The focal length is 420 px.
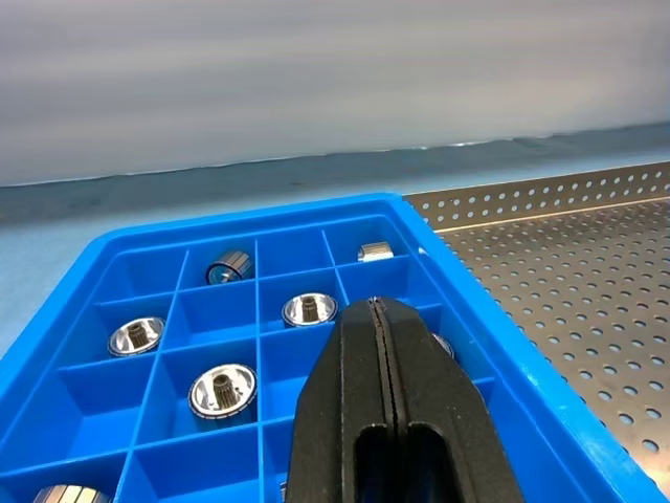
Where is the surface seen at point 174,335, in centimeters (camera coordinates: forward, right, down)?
(23.4, -9.2, 4.7)

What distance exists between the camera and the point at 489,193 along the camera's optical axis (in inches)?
15.85

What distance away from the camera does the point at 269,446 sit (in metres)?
0.17

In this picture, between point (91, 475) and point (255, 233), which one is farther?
point (255, 233)

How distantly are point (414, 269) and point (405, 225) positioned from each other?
0.106 feet

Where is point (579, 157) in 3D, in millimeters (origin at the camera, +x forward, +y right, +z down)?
(535, 318, -126)

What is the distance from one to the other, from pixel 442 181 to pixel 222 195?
0.876 ft

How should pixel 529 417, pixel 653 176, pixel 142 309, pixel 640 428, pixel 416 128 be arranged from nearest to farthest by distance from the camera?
pixel 529 417, pixel 640 428, pixel 142 309, pixel 653 176, pixel 416 128

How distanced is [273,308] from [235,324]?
0.095 ft

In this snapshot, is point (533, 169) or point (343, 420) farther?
point (533, 169)

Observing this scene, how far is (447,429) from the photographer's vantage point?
0.06m

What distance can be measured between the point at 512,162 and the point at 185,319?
0.45m

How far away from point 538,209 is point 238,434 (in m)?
0.38

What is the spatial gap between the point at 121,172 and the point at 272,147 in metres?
0.22

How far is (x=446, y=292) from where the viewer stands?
0.22 m

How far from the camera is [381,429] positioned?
0.199ft

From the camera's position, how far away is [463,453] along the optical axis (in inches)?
2.25

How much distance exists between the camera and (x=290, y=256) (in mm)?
313

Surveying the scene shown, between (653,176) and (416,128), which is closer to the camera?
(653,176)

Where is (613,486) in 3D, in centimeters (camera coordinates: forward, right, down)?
(11.9, 8.0, 6.7)

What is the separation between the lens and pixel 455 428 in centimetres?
6.0

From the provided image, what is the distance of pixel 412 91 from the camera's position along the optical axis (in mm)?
559

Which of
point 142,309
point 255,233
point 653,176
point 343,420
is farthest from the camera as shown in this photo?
point 653,176
